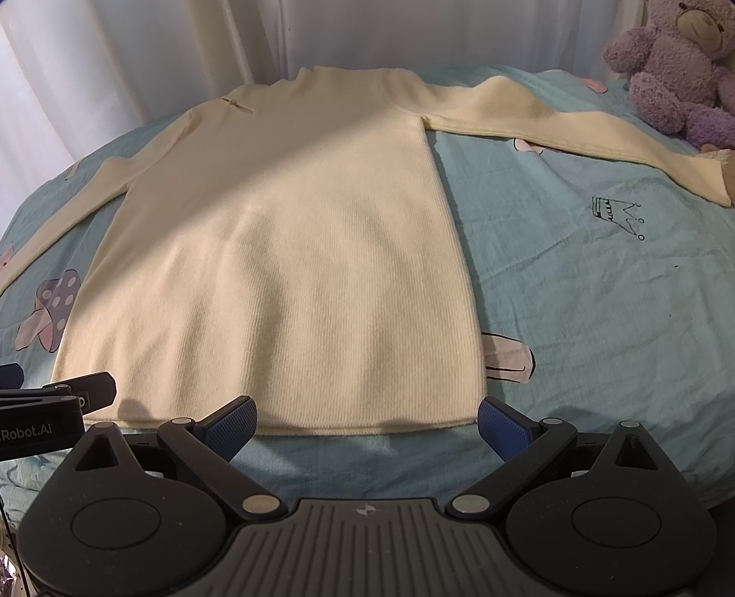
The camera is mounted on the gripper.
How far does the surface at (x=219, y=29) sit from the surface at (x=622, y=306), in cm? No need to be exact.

It comes to 67cm.

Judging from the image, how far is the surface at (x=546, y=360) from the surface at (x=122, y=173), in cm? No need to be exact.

roughly 59cm

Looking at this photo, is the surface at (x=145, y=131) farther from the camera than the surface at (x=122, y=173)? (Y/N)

Y

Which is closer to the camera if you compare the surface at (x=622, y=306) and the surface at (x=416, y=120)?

It looks like the surface at (x=622, y=306) is nearer.

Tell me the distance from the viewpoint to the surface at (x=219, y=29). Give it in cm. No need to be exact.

It's roughly 43cm from the lens.

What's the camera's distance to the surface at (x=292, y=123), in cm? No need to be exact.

The camera is 42cm from the surface at (x=292, y=123).

